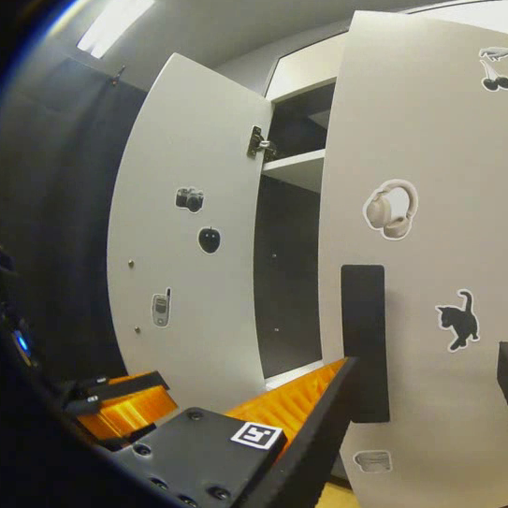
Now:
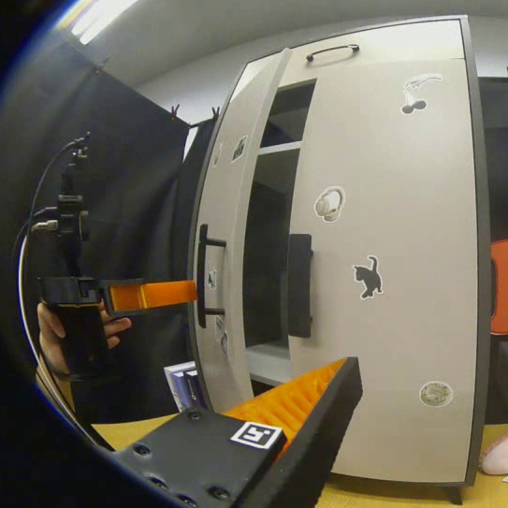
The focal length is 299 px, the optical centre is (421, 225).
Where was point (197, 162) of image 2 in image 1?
hidden
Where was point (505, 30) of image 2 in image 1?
out of view
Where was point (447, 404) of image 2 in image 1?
out of view
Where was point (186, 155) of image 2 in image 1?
hidden
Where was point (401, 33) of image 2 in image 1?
[456, 10]
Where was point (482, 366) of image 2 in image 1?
out of view
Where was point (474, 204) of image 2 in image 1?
out of view
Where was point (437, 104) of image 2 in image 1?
out of view
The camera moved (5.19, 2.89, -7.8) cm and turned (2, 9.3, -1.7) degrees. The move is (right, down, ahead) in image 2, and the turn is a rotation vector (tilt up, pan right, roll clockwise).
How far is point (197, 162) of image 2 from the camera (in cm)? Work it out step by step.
Same point in image 1: hidden, so can't triangulate
Depth ≈ 113.1 cm
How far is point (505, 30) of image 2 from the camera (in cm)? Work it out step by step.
Same point in image 1: out of view, so can't triangulate
Depth ≈ 163.9 cm
